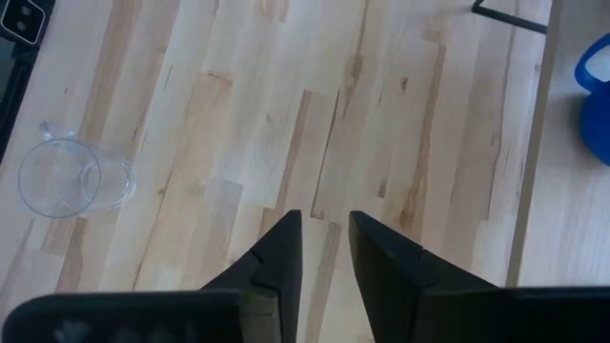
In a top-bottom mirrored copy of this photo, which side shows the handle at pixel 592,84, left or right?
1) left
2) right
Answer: 2
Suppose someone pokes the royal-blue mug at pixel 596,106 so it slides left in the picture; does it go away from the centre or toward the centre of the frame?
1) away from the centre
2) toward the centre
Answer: 2
